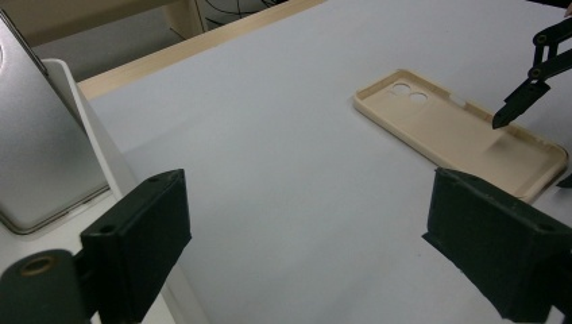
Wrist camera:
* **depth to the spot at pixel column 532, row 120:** 26.3 centimeters.
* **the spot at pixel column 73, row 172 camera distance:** 22.3 centimeters.
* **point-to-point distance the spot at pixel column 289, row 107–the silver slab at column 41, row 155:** 20.9 centimeters.
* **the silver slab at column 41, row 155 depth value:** 21.0 centimeters.
